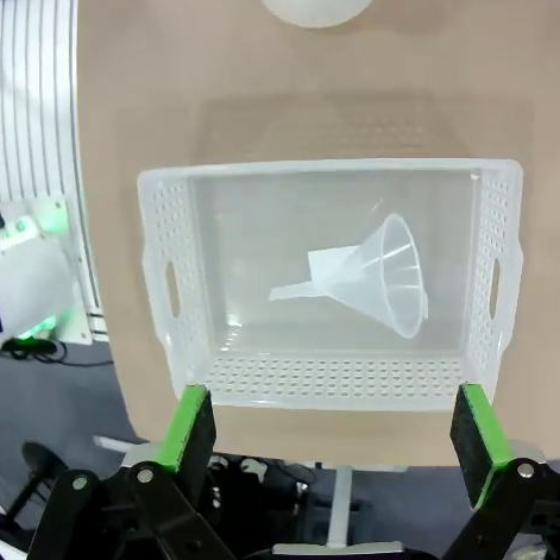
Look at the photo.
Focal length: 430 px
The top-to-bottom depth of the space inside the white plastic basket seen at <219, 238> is 75 mm.
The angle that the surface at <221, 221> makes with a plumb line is 90°.
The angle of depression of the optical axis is 66°.
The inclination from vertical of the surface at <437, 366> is 6°.
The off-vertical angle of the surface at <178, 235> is 3°.
